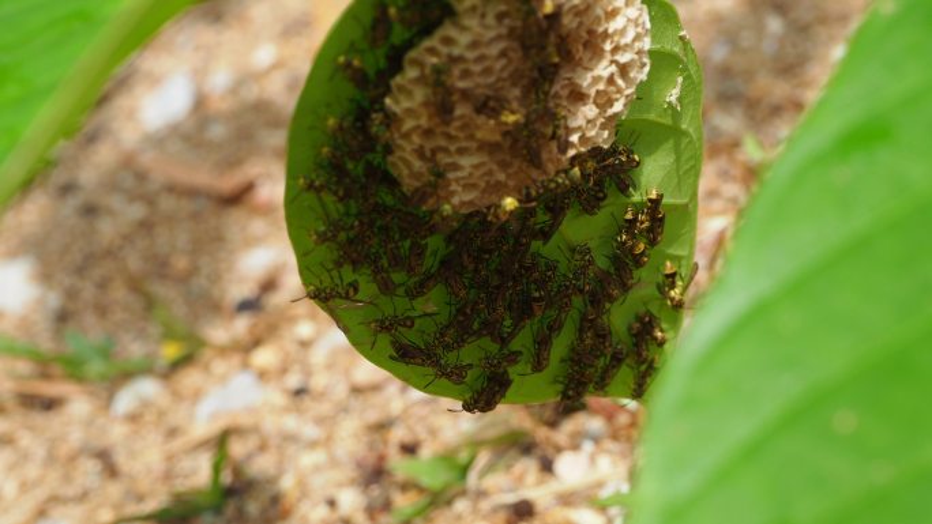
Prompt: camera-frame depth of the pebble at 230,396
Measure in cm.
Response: 52.2 cm.

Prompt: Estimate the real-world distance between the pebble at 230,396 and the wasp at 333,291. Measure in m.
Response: 0.182 m.

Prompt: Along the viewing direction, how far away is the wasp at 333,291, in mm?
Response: 351 mm.

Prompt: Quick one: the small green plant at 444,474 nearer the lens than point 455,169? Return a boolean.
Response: False

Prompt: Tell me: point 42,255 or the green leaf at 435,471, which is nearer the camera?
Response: The green leaf at 435,471.

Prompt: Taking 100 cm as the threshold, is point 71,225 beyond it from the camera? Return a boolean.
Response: False

